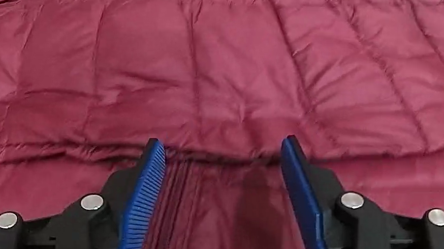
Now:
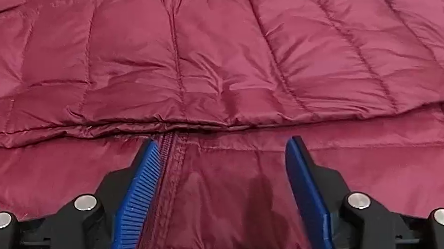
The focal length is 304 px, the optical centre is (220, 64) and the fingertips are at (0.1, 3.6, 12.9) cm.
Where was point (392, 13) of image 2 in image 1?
[424, 38]
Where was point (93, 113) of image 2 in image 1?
[98, 133]
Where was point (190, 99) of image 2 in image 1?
[210, 126]
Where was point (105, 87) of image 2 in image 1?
[112, 104]
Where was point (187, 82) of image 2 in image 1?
[206, 105]
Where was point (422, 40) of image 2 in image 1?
out of view
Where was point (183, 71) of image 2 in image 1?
[202, 92]
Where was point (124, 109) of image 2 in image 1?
[134, 132]
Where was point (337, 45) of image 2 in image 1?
[369, 71]
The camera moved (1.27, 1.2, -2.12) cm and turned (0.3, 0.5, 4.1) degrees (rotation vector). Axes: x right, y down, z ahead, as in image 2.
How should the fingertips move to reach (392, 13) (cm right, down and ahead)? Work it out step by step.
In image 1: (424, 38)
Lens distortion: too large to triangulate
Depth by eye ≈ 21.2 cm
Right of the camera ≈ 13.7 cm
Down from the camera ≈ -4.1 cm
From the fingertips = (right, down, depth) − fingertips = (13.7, -4.1, 21.2) − (0.1, 3.6, 12.9) = (13.6, -7.7, 8.3) cm
Would the fingertips close on that exact spot? no
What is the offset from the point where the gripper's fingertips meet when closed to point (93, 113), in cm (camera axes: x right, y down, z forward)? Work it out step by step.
In image 1: (98, 133)
Lens distortion: large, but it has little effect on this depth
Corrected for the turn = (98, 133) rotated by (-0.3, -0.5, -4.1) degrees = (100, 144)
Disparity in y = 144 − 113 = 31 px
Pixels from centre = 144 − 64 = 80 px
Depth = (focal length × move down − pixels from centre × move ahead) / disparity = (304 × 1.2 − 80 × (-2.12)) / 31 = (364.8 − (-169.6)) / 31 = 534.4 / 31 = 17.2 cm
Right of the camera ≈ -7.8 cm
Down from the camera ≈ 3.0 cm
From the fingertips = (right, down, depth) − fingertips = (-7.8, 3.0, 17.2) − (0.1, 3.6, 12.9) = (-7.9, -0.6, 4.3) cm
Would the fingertips close on that exact spot? no
